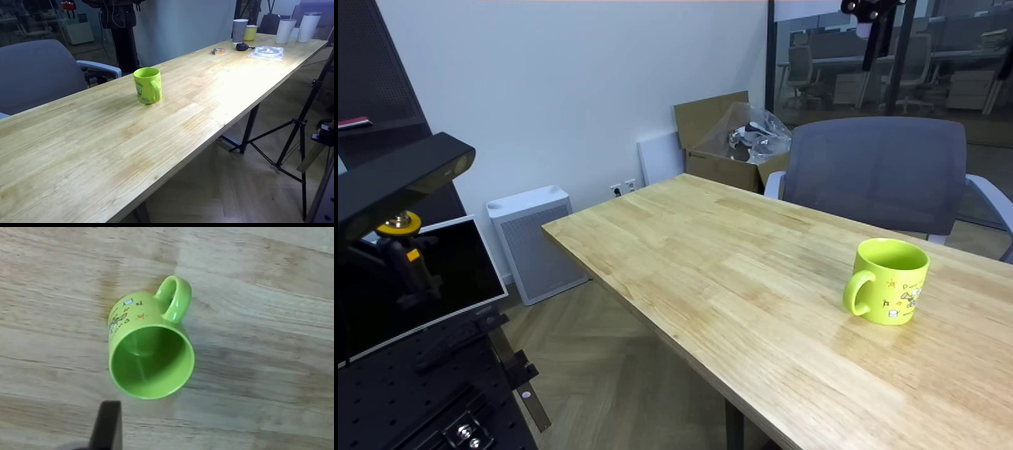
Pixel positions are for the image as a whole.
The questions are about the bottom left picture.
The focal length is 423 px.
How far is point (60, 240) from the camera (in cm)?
44.3
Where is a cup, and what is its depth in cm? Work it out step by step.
Pixel: (151, 359)
Edges: (148, 292), (153, 399)
Size in the image = √((153 - 148)² + (399 - 292)²) = 107 px
True size ≈ 11.8 cm
Depth = focal length · true size / size in the image = 423 · 11.8 / 107 = 46.6 cm
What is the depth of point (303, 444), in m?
0.634
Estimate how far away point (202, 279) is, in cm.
48.3
